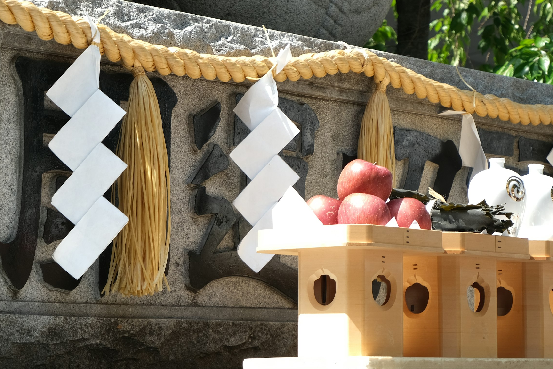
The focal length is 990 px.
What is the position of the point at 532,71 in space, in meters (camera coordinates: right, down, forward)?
(1.04, -0.46, 3.97)

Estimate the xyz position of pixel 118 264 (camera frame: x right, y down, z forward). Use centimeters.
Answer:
(-36, 18, 224)

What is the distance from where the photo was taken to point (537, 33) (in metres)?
5.84

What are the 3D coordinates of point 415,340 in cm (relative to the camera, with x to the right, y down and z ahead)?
(30, 34, 212)

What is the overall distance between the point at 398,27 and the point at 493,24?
38.1 inches

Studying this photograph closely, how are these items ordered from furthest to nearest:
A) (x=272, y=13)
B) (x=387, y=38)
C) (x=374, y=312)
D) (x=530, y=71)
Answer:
(x=387, y=38)
(x=530, y=71)
(x=272, y=13)
(x=374, y=312)

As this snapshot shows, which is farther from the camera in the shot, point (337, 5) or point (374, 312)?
point (337, 5)

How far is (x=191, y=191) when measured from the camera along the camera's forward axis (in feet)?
7.92

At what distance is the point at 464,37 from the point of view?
5.77 metres

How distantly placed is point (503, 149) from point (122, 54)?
4.18ft

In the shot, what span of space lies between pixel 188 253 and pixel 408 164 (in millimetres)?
714

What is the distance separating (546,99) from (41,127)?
162 cm

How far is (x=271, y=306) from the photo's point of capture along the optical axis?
253cm

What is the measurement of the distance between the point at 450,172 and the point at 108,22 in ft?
3.56

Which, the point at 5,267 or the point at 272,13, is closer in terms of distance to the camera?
the point at 5,267

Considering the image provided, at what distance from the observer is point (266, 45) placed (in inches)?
99.5

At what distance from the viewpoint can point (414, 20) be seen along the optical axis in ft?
16.2

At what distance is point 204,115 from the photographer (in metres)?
2.43

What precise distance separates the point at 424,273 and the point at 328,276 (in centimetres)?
23

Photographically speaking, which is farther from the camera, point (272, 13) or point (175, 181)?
point (272, 13)

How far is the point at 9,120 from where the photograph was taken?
2157 millimetres

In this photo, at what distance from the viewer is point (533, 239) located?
222cm

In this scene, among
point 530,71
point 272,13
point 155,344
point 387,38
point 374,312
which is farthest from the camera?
point 387,38
